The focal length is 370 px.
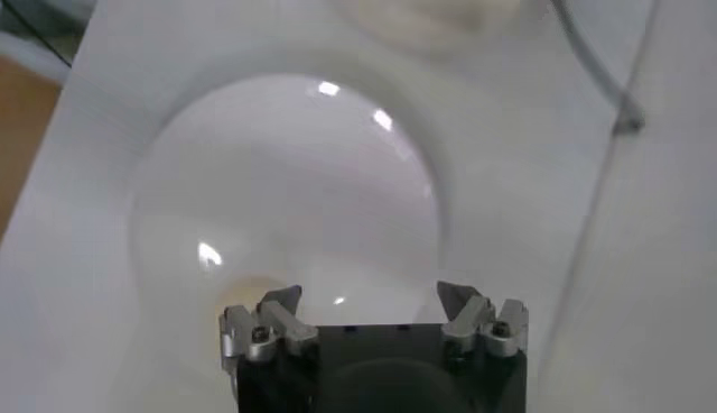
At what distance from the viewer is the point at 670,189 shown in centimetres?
48.4

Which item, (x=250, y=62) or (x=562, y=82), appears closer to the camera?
(x=250, y=62)

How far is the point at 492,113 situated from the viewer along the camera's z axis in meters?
0.44

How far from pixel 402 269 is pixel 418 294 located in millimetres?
33

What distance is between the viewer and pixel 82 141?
35.9cm

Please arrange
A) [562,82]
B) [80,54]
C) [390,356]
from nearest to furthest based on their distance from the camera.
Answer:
[390,356] < [80,54] < [562,82]

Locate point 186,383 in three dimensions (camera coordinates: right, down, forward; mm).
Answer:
(-180, 176, 379)

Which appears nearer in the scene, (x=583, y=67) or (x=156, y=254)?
(x=156, y=254)

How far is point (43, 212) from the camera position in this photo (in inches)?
13.86

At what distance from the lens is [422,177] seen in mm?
402

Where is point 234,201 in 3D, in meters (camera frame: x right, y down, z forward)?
(-0.130, -0.012, 0.381)

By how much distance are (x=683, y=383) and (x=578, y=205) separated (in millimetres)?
286

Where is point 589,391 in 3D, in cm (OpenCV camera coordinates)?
(29.2, 22.6, 46.5)

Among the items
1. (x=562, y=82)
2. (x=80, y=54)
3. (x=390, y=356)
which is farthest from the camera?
(x=562, y=82)

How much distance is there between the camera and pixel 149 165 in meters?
0.35

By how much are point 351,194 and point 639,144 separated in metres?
0.38

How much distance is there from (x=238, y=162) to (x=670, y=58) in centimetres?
56.3

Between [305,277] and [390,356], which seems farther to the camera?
[305,277]

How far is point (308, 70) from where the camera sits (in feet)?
1.31

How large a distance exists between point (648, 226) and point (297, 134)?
0.46 meters

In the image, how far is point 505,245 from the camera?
44.4 cm

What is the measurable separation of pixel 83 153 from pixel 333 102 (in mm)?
251

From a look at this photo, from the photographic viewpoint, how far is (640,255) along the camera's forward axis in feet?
1.57
